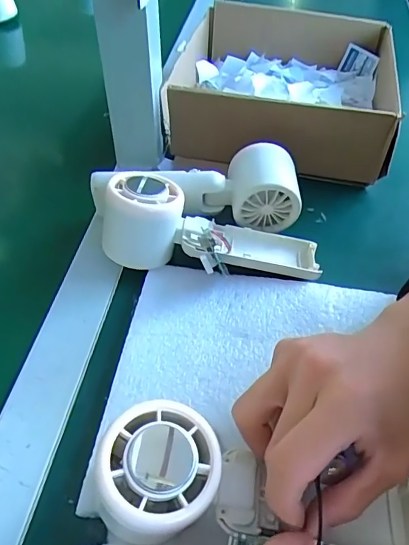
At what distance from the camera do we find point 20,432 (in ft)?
0.887

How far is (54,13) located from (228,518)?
888 mm

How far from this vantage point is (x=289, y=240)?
1.204ft

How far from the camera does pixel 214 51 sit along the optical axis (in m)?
0.546

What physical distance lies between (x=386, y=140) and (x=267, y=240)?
0.140 m

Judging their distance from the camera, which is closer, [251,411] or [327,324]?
[251,411]

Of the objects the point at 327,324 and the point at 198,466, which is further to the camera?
the point at 327,324

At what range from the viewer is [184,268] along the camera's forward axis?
34.4cm

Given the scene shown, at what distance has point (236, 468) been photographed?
225 millimetres

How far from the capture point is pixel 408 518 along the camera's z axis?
8.99 inches

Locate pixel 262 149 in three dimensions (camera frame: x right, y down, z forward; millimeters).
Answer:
(47, -101, 375)

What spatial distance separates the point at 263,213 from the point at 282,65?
25.0 cm

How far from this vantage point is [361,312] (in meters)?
0.321

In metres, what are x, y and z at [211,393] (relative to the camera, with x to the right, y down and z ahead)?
(0.005, 0.076, 0.281)

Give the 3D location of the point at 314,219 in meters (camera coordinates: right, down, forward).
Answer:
(0.097, -0.047, 0.401)

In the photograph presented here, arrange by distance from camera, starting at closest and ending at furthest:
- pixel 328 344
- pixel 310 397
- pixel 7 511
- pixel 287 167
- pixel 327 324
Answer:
1. pixel 310 397
2. pixel 328 344
3. pixel 7 511
4. pixel 327 324
5. pixel 287 167

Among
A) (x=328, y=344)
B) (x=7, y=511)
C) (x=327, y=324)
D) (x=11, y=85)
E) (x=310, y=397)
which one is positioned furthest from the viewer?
(x=11, y=85)

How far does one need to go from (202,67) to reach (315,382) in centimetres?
41.9

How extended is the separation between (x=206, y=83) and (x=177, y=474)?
1.430 ft

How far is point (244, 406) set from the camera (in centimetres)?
22.1

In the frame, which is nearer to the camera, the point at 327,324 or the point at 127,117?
the point at 327,324

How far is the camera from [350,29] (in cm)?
52.0

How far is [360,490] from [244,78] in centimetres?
42.1
